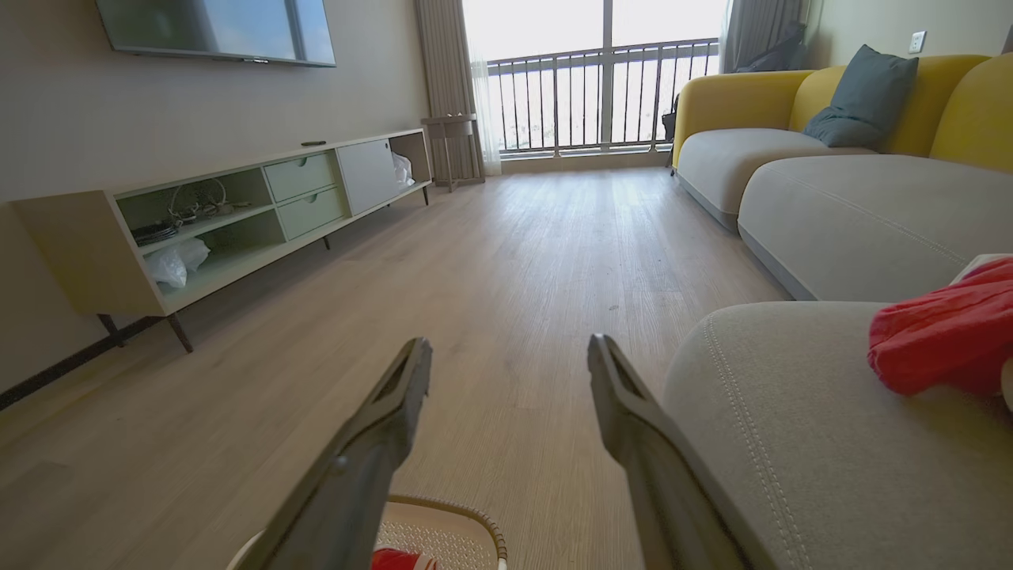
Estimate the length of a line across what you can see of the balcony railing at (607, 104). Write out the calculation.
True size ≈ 74.7 cm
Edge pixels: (602, 50), (611, 146)
Size in the image = √((611 − 602)² + (146 − 50)²) = 96 px
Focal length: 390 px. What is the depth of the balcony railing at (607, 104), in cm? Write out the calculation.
Depth = focal length × true size / size in the image = 390 × 74.7 / 96 = 303.5 cm
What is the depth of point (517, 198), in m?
2.62
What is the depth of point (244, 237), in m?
1.51
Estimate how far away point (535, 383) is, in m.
0.91
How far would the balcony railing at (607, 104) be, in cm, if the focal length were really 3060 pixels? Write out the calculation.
Depth = focal length × true size / size in the image = 3060 × 74.7 / 96 = 2381.1 cm
